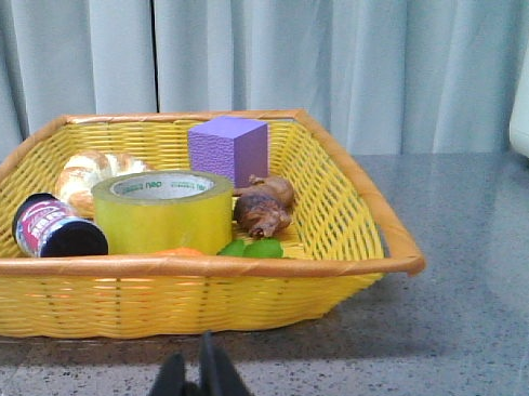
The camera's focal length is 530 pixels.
If you stood behind the camera looking the way it points, which hand would be on the side of the yellow basket @ x=32, y=302: right or left? Answer: left
Suppose two copies of the tape @ x=150, y=211 slid sideways at the same speed in opposite directions. Which way, right or left, is the one that exits the photo last going? Answer: right
Gust hitting the tape @ x=150, y=211 on its centre-facing side: would it move left or right in the photo? Answer: left
